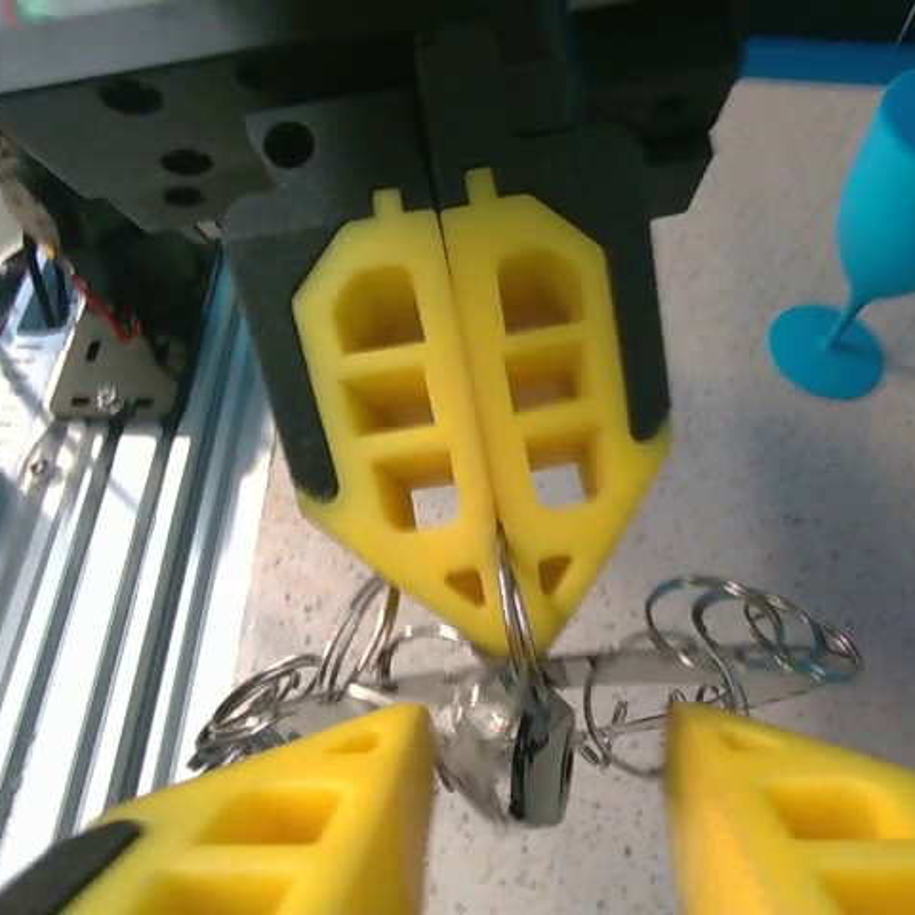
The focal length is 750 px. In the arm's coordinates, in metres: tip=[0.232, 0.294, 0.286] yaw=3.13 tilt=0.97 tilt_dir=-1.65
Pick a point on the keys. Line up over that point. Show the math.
Keys: pixel (536, 772)
Where the gripper would land: (538, 761)
Offset right in the picture ≈ 0.000 m
Offset up in the picture ≈ -0.001 m
Picture right, in the arm's axes = (cos(yaw), sin(yaw)) = (cos(3.13), sin(3.13)) = (-1.000, 0.012)
Picture up, in the arm's axes = (-sin(yaw), cos(yaw)) = (-0.012, -1.000)
Move = offset right · picture right + offset up · picture up = 0.000 · (-1.000, 0.012) + (-0.001) · (-0.012, -1.000) = (0.000, 0.001) m
Goal = tip + move = (0.232, 0.294) + (0.000, 0.001) = (0.232, 0.295) m
Distance to move = √(0.000² + 0.001²) = 0.001 m
Lined up already (within 0.02 m)? 0.001 < 0.02, so yes
